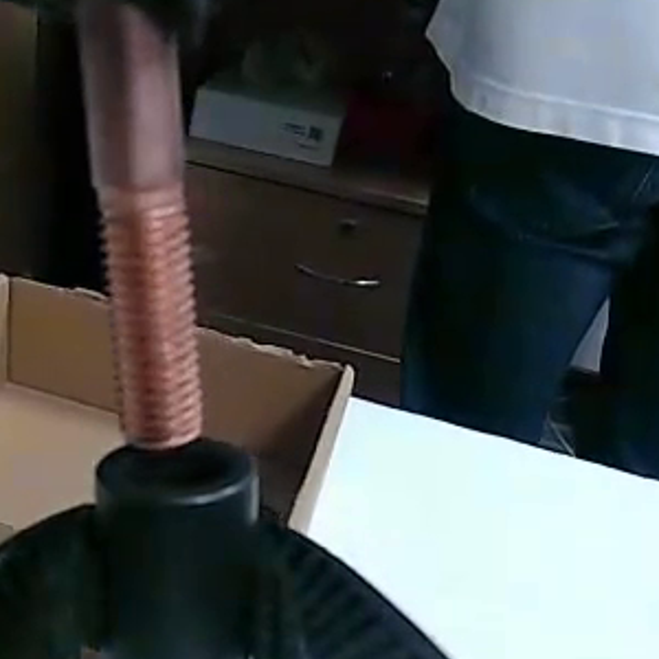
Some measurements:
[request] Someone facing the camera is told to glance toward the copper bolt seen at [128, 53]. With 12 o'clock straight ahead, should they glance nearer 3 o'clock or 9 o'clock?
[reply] 3 o'clock
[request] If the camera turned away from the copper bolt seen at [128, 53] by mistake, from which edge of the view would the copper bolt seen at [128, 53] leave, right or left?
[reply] left
